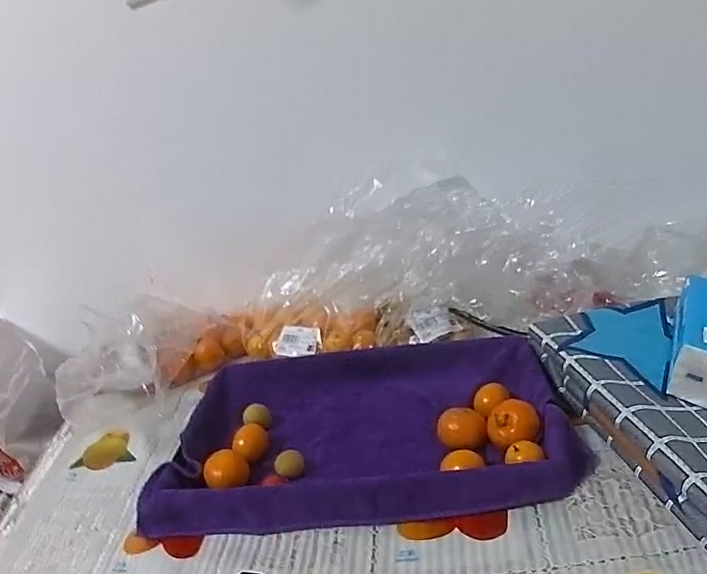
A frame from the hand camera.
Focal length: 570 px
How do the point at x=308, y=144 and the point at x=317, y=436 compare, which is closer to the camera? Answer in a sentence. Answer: Measured from the camera, the closer of the point at x=308, y=144 and the point at x=317, y=436 is the point at x=317, y=436.
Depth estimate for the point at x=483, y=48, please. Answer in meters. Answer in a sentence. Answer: By my estimate, the point at x=483, y=48 is 0.630 m from the camera.
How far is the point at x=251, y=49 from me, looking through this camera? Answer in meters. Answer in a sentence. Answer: From the lens, the point at x=251, y=49 is about 0.662 m away.
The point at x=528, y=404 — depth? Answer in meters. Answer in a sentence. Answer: In camera coordinates, the point at x=528, y=404 has a depth of 0.429 m.
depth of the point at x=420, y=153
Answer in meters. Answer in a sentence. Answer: In this image, the depth of the point at x=420, y=153 is roughly 0.684 m.
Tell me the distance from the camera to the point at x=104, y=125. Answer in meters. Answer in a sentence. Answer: The point at x=104, y=125 is at a depth of 0.712 m.
